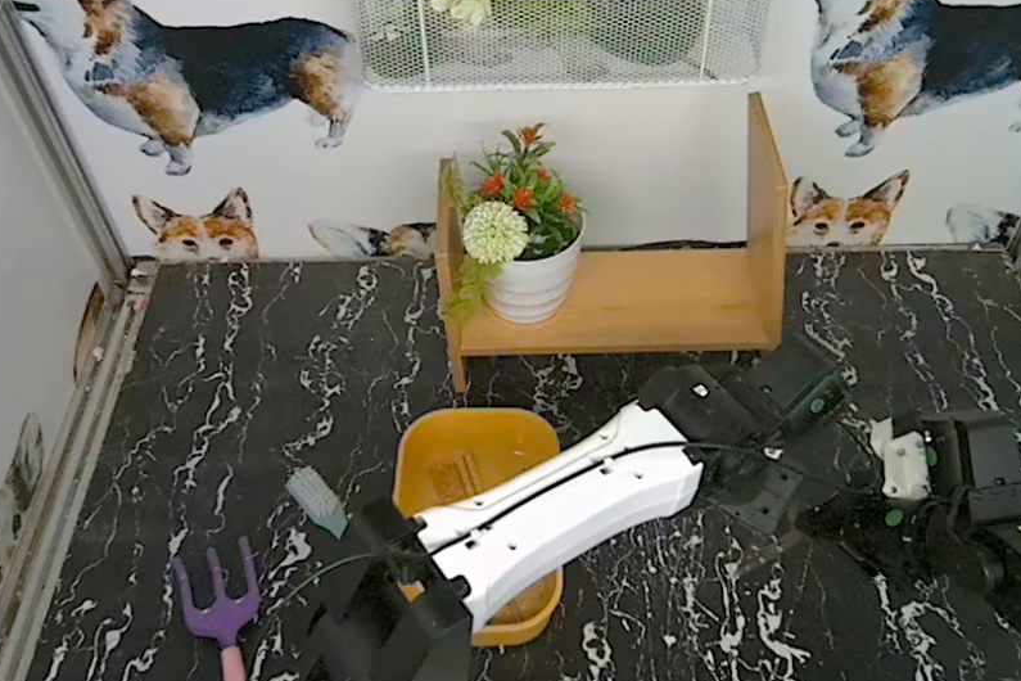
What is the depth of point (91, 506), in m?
1.018
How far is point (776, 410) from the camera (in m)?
0.664
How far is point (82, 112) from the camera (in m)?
1.093
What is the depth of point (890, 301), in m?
1.198
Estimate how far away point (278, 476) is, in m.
1.037
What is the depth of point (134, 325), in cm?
119.5
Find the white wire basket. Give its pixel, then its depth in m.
(662, 3), 0.862 m
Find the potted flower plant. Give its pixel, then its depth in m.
(522, 221), 0.960 m
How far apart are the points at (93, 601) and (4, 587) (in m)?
0.136
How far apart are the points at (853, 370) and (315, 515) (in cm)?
63.4
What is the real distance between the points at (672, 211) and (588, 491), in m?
0.710
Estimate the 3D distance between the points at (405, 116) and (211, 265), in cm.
34.2
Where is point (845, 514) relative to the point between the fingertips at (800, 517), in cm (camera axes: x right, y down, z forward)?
0.7, -2.2, -10.8
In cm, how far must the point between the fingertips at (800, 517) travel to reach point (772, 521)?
14.0
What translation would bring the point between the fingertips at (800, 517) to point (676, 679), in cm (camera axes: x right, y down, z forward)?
-11.5, 15.2, 0.5
